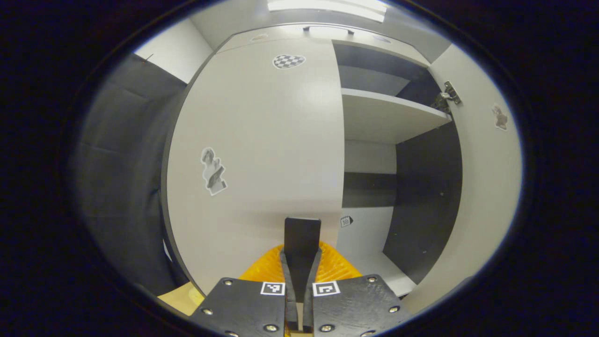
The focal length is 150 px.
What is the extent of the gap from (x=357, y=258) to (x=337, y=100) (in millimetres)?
596

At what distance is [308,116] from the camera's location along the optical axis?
0.572 feet

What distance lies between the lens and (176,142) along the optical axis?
18.5 cm

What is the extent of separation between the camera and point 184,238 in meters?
0.175

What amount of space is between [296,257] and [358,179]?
410 millimetres

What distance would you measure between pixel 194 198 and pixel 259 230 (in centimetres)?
10.9

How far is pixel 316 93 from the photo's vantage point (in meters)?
0.176

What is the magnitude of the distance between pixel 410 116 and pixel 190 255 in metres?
0.509

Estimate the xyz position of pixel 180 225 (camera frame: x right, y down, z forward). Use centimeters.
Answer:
(-19.8, 10.5, 17.6)

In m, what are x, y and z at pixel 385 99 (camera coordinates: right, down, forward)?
(0.139, -0.127, 0.181)

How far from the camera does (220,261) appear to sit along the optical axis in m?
0.170

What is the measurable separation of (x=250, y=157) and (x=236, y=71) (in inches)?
7.22

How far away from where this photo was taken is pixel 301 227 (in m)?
0.123

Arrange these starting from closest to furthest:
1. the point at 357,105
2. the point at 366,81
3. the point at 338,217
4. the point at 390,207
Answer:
the point at 338,217, the point at 357,105, the point at 366,81, the point at 390,207

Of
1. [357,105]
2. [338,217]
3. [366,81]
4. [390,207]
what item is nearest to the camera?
[338,217]

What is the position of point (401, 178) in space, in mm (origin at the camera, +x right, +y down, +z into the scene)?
(346, 29, 412)

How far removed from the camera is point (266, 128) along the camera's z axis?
0.176 metres

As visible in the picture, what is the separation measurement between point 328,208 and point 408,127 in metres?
0.300

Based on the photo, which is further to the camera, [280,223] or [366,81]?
[366,81]

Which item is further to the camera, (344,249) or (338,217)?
(344,249)

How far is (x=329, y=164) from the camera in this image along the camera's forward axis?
169 millimetres

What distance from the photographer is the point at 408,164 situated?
14.55 inches

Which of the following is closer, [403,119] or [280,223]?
[280,223]
